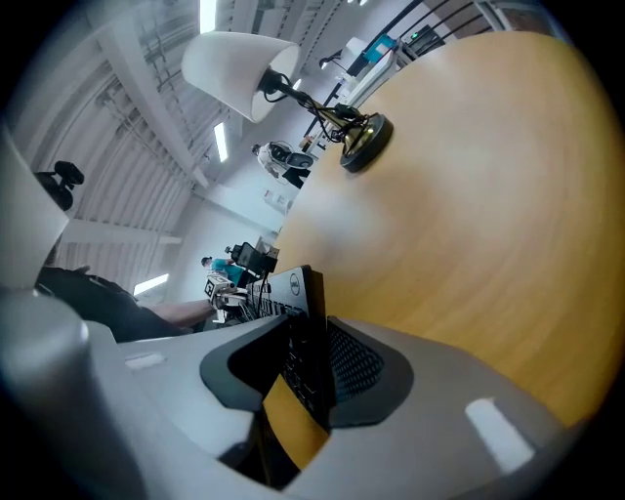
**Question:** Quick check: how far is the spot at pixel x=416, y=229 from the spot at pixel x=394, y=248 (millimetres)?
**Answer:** 32 mm.

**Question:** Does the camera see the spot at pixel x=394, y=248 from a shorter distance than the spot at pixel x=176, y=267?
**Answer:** Yes.

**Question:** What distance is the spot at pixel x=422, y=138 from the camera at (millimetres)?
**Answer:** 166 mm.

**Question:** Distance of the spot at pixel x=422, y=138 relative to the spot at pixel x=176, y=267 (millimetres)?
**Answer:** 4840 mm.

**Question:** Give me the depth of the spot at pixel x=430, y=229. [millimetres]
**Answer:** 120 mm.

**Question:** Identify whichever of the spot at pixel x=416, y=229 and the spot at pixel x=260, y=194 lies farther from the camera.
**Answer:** The spot at pixel x=260, y=194.

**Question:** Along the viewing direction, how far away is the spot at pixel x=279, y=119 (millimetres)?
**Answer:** 3858 mm.

